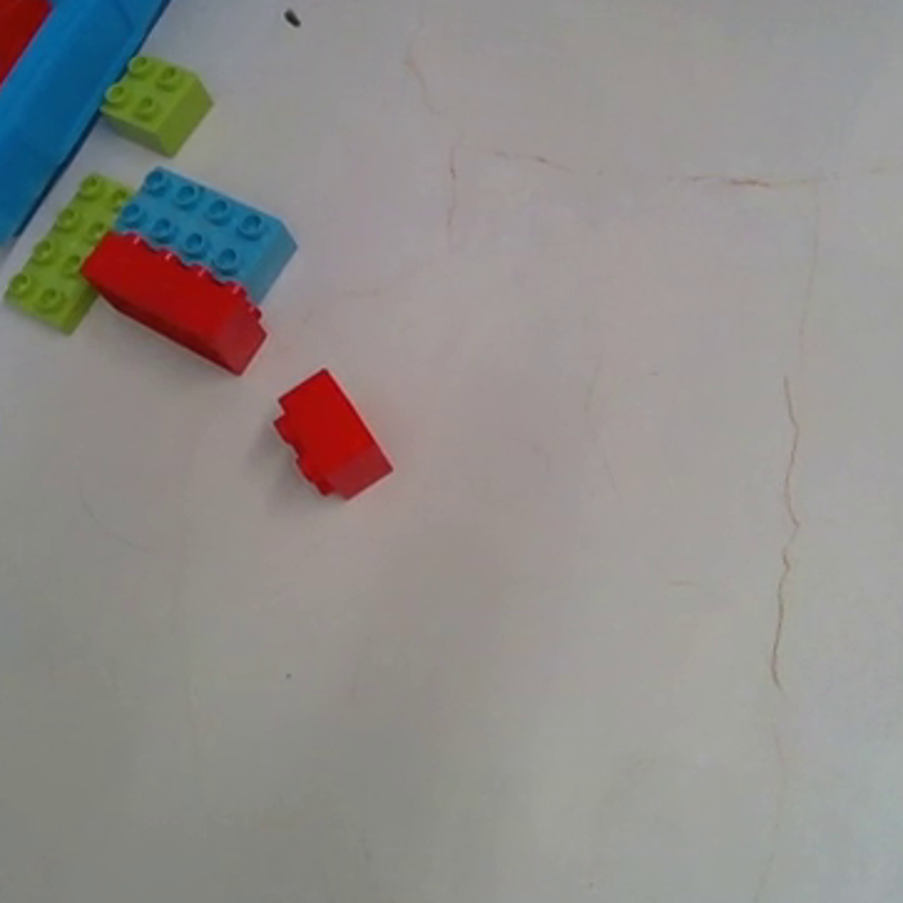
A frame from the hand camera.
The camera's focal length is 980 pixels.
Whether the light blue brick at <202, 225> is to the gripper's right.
no
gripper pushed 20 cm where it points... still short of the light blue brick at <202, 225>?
yes
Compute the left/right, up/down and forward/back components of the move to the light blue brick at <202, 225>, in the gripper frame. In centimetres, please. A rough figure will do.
You'd move 9 cm left, 5 cm down and 28 cm forward.
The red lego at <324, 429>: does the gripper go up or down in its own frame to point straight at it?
To aim directly at the red lego at <324, 429>, the end effector must shift, in its own frame, down.
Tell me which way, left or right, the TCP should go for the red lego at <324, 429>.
left
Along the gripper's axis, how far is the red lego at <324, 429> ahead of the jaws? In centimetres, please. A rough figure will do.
I'd say 20 cm.
